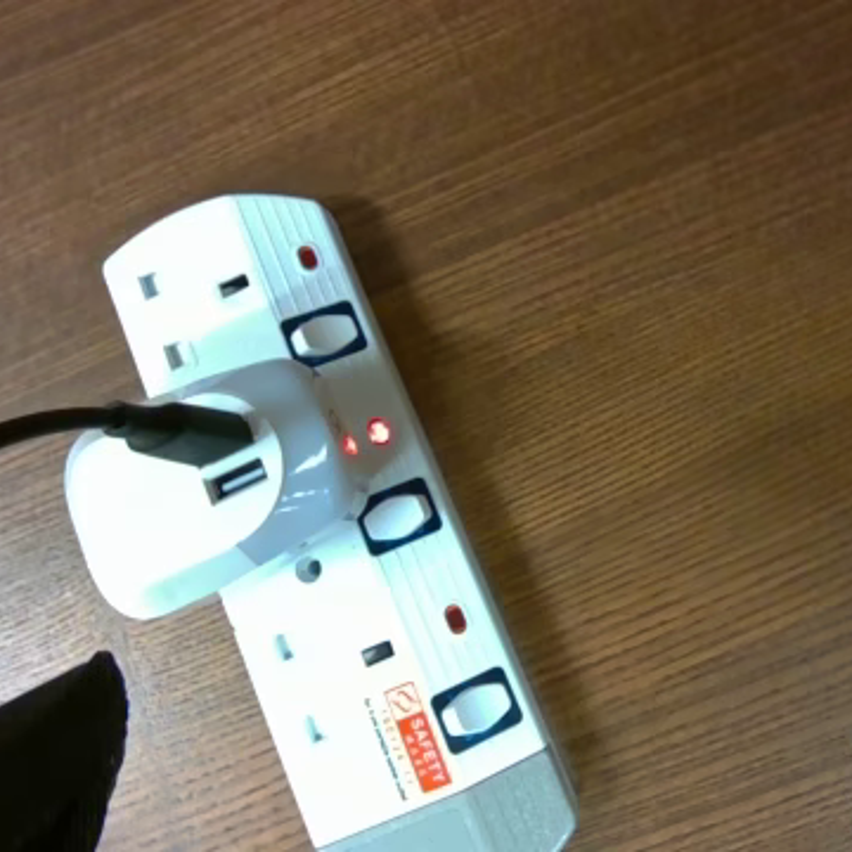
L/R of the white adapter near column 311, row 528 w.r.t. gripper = left
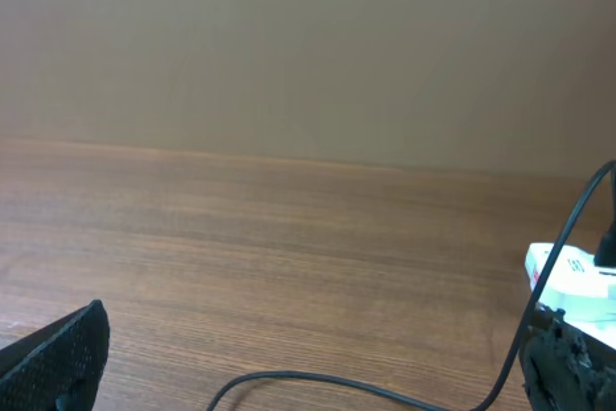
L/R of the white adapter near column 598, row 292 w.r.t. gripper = right
